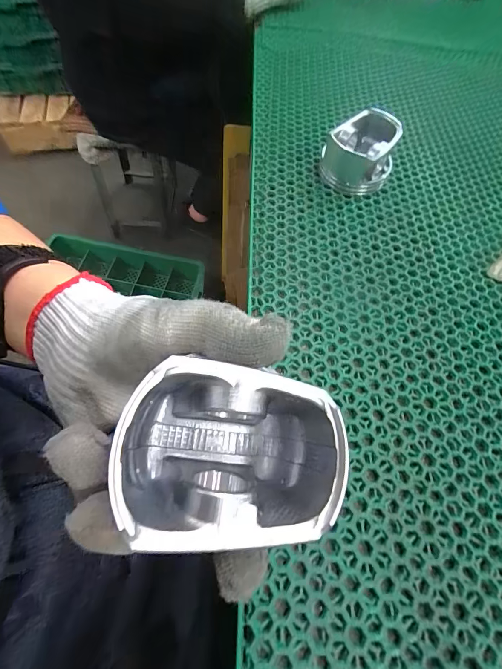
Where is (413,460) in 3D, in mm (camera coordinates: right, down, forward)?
(114, 89, 224)

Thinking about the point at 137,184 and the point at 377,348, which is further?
the point at 137,184

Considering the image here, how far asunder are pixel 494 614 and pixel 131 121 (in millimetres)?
924

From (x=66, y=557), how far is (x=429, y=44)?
80.1 centimetres

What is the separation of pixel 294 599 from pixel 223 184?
828 millimetres

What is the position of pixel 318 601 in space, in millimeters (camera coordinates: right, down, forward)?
(39, 154, 183)

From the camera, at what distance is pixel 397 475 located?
0.218 meters

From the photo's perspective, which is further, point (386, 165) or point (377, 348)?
point (386, 165)

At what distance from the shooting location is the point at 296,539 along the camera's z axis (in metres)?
0.104

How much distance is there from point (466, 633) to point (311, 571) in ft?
0.302

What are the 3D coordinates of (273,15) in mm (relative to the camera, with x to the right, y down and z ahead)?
(36, -513, 512)

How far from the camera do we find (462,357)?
262 mm

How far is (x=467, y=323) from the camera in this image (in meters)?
0.277

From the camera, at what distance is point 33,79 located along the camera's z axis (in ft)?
3.824

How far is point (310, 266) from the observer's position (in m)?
0.296

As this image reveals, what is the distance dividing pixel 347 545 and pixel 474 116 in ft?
2.239

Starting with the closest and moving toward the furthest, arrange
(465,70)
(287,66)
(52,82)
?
1. (287,66)
2. (465,70)
3. (52,82)

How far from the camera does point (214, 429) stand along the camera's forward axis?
137 millimetres

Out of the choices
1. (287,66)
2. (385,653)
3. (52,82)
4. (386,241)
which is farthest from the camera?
(52,82)

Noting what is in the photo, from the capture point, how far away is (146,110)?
0.665 m

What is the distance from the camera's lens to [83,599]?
0.246 meters

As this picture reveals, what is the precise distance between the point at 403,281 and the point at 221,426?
23.8cm

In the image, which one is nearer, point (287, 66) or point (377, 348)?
point (377, 348)
